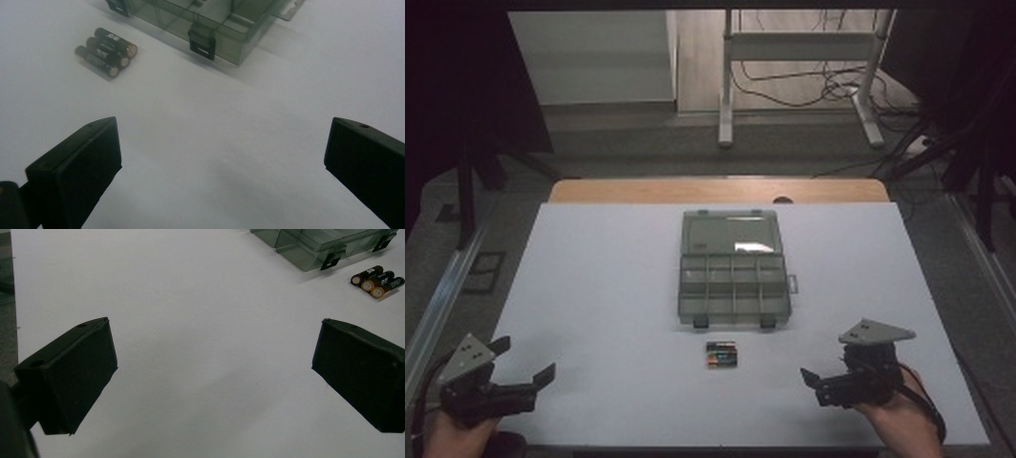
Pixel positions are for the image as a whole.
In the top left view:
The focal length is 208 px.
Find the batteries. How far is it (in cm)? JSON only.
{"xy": [104, 52], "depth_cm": 20.2}
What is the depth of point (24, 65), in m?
0.216
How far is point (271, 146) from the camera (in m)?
0.166
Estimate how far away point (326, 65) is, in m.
0.199
